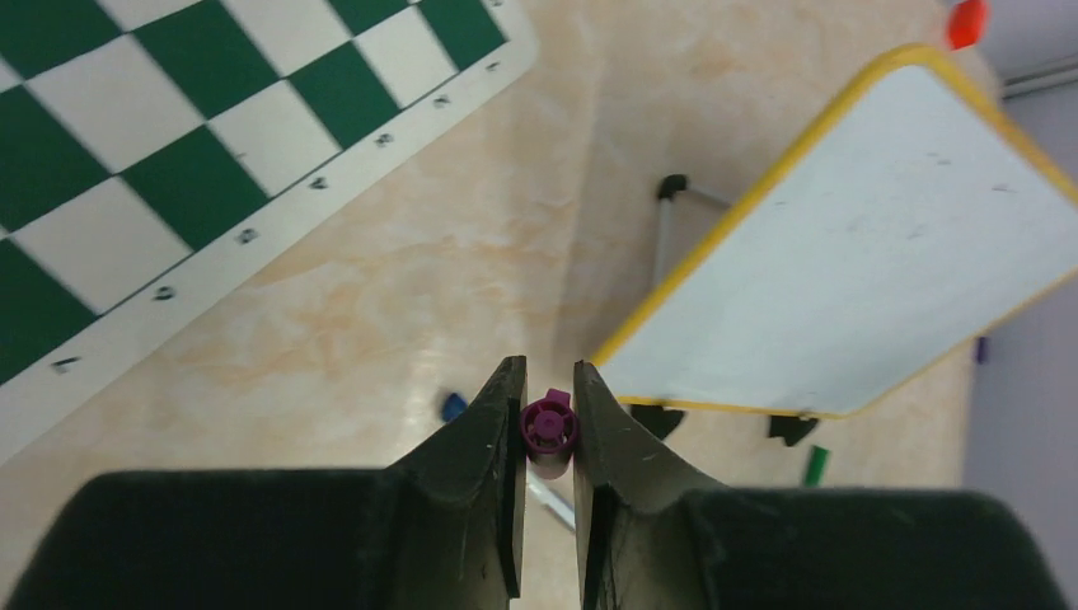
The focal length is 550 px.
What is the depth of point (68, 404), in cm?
19.3
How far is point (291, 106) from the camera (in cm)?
23.2
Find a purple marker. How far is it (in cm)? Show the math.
Location: (548, 418)
Edges: (542, 397), (561, 474)
Size in the image = √((561 − 542)² + (474 − 397)²) = 79 px
Real size ≈ 1.8 cm
Depth = focal length × real size ÷ size in the image = 550 × 1.8 ÷ 79 = 12.5 cm
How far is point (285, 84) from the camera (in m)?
0.230
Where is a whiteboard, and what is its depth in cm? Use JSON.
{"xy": [900, 234], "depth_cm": 26.3}
